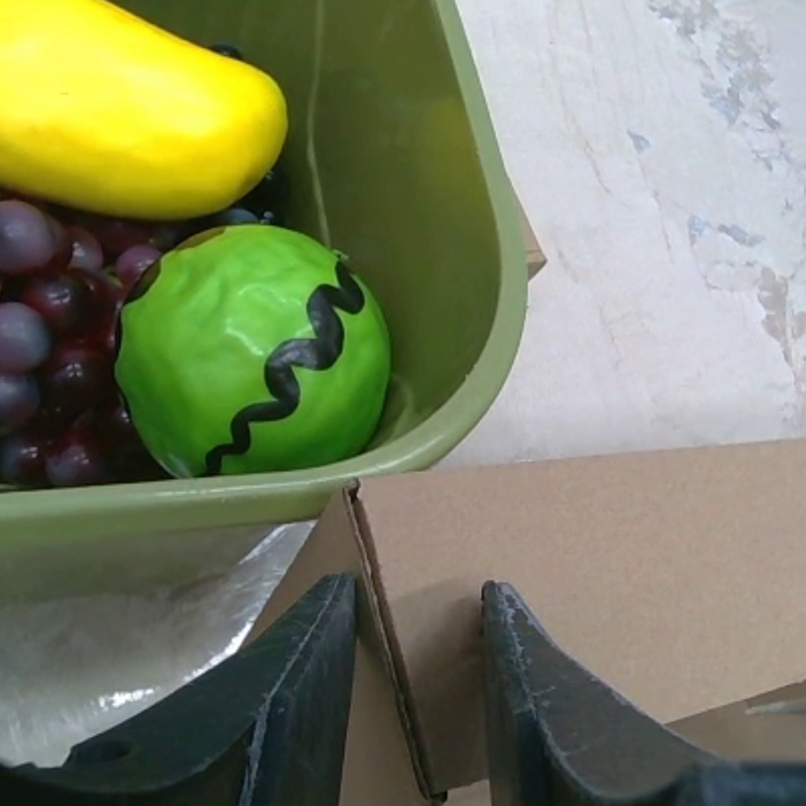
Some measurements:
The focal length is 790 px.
Prompt: To guide a person at the camera from the green ball to the yellow mango, do I say go right or left?
Response: left

Prompt: If the green ball and the yellow mango were accidentally swapped, on which side of the yellow mango would the green ball then be, right or left?
Response: left

Prompt: Compared with the green ball, does the yellow mango have more room between it and the photo's top edge?
Response: no

